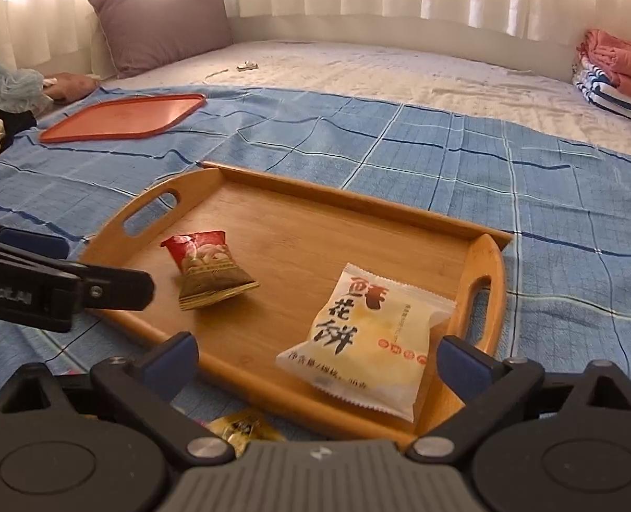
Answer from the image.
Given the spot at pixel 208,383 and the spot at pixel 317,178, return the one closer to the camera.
I'd say the spot at pixel 208,383.
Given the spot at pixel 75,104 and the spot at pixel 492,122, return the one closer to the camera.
I'd say the spot at pixel 492,122.
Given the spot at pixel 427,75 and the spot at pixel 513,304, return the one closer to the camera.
I'd say the spot at pixel 513,304.
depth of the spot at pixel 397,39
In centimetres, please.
That's 134.8 cm.
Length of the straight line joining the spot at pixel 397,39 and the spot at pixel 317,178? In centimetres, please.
That's roughly 119.6 cm.
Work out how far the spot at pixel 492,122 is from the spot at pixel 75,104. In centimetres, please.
Estimated: 108.4 cm.
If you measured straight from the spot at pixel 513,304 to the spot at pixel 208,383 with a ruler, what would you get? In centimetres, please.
Approximately 25.3 cm.
